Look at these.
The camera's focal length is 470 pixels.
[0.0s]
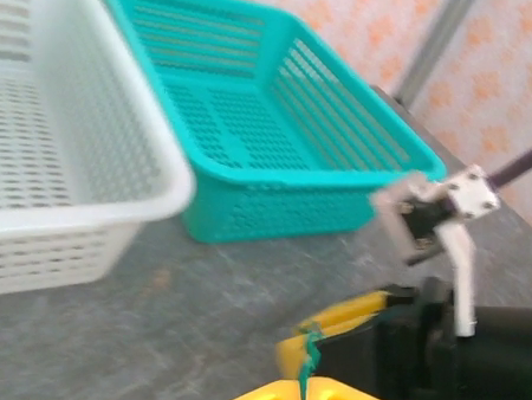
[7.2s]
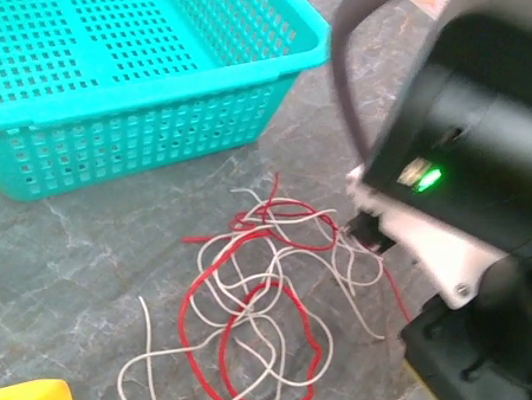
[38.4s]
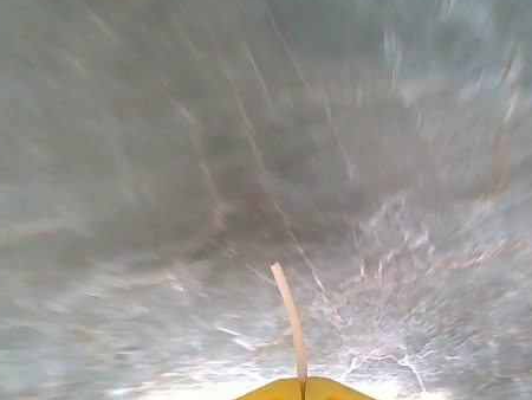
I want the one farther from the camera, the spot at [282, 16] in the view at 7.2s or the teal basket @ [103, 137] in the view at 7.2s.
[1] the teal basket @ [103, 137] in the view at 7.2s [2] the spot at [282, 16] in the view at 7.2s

[2] the spot at [282, 16] in the view at 7.2s

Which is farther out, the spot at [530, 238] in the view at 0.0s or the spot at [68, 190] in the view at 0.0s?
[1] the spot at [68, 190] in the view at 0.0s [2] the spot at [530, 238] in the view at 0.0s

[2] the spot at [530, 238] in the view at 0.0s

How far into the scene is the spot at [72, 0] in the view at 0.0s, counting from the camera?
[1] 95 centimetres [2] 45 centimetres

[2] 45 centimetres

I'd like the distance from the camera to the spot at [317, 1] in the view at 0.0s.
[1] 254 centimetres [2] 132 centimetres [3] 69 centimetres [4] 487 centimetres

[3] 69 centimetres

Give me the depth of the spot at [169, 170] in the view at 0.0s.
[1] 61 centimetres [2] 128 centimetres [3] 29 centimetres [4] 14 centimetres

[3] 29 centimetres

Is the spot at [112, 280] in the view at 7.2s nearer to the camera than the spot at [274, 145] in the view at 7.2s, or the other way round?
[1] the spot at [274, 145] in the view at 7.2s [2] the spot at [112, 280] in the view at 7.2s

[2] the spot at [112, 280] in the view at 7.2s

